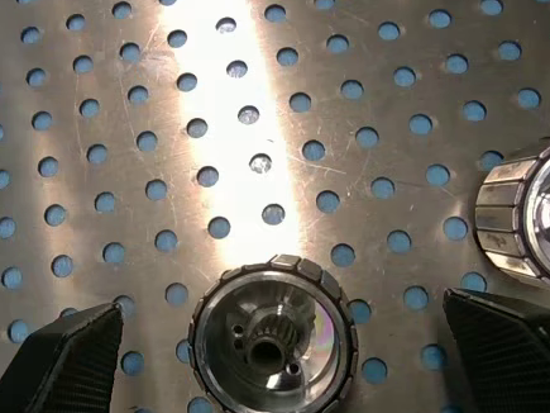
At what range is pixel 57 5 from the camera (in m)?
0.157

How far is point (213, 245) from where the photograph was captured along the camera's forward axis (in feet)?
0.439

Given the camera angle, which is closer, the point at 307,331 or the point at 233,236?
the point at 307,331

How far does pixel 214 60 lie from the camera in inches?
5.84

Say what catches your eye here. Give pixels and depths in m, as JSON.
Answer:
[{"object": "small shiny metal roller", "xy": [269, 343], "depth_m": 0.108}]

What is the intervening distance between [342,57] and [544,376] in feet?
0.333

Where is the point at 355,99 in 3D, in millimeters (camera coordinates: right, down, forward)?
(22, -29, 143)

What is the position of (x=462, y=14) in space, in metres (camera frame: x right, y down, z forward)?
(0.052, -0.054, 0.148)

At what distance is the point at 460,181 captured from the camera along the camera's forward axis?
135mm

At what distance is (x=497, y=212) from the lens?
0.400ft

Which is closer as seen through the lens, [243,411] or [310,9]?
[243,411]

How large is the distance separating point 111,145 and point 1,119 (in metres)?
0.037

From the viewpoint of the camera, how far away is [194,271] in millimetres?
132

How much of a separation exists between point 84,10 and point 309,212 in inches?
3.76

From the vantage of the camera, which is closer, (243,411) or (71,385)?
(71,385)

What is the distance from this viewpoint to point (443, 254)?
130mm

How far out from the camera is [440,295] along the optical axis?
0.417ft

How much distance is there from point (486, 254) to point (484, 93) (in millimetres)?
45
